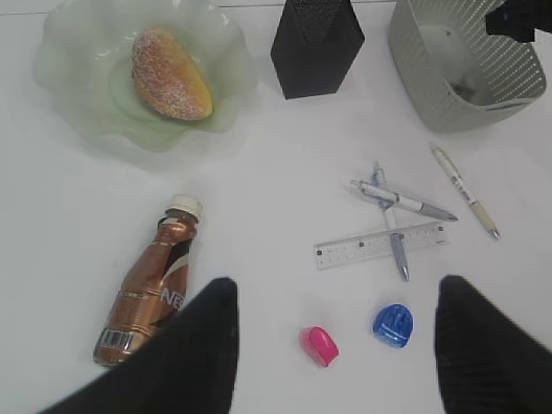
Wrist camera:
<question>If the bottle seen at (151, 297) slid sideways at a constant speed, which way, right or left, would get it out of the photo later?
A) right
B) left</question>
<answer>A</answer>
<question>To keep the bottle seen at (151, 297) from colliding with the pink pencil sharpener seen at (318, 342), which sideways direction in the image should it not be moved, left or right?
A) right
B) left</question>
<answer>A</answer>
